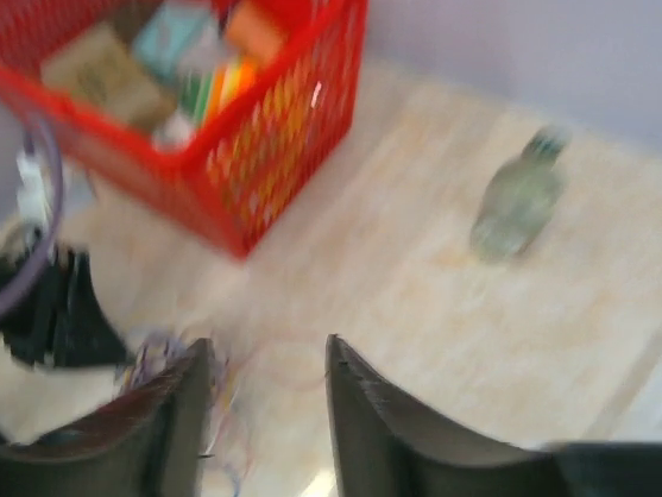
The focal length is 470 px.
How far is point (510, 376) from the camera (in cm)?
47.5
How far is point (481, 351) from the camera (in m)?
0.49
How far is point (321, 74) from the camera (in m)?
0.46
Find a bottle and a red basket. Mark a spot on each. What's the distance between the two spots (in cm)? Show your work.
Bottle: at (523, 192), depth: about 42.9 cm
Red basket: at (253, 156), depth: about 44.3 cm
Difference in the image plane: about 25.4 cm
Depth difference = 44.3 - 42.9 = 1.4 cm
Straight-line distance = sqrt(difference in the image plane^2 + depth difference^2) = sqrt(25.4^2 + 1.4^2) = 25.4 cm
